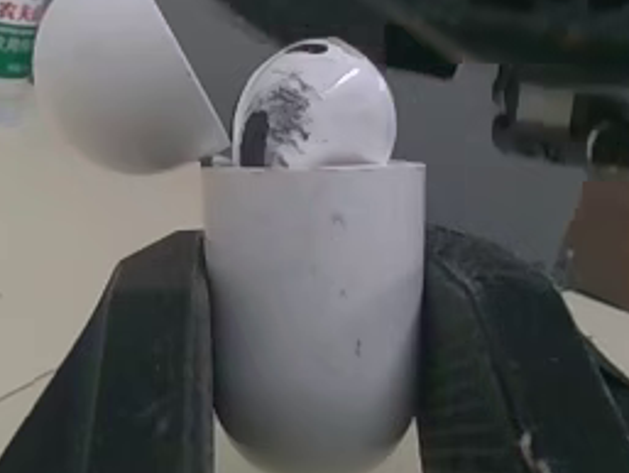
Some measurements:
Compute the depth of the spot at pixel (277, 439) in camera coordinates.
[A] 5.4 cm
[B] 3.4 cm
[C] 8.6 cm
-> C
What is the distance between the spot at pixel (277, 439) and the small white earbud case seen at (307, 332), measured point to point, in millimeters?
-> 11 mm
